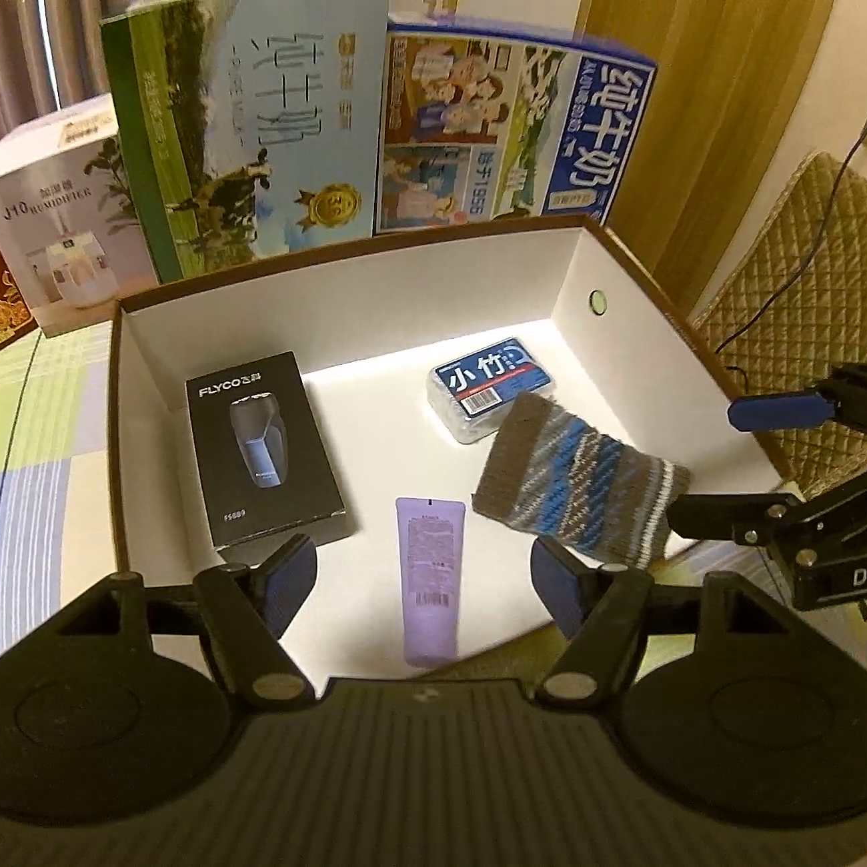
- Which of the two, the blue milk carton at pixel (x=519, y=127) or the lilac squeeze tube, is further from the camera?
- the blue milk carton
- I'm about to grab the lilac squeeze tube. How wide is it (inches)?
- 1.4 inches
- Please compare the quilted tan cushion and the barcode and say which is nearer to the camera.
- the barcode
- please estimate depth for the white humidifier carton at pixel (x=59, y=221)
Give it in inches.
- 11.6 inches
